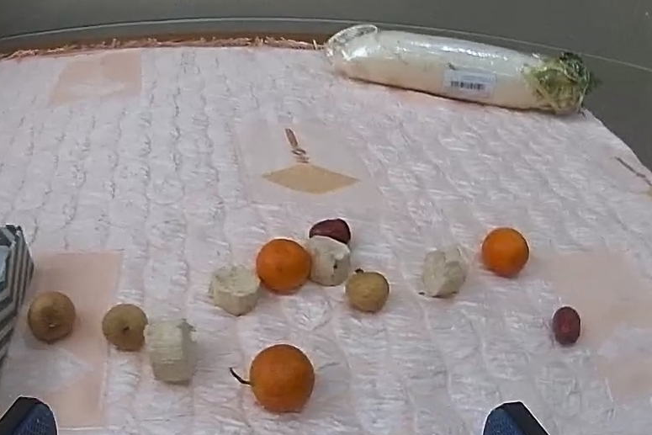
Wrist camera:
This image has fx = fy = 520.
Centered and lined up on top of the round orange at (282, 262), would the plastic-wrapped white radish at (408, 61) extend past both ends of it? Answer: yes
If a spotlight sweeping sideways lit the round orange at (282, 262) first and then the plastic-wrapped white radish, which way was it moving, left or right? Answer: right
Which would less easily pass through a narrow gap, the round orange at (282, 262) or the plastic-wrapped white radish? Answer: the plastic-wrapped white radish
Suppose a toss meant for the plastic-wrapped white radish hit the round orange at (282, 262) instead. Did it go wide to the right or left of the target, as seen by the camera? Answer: left
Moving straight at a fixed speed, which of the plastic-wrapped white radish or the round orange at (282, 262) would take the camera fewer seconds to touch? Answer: the round orange
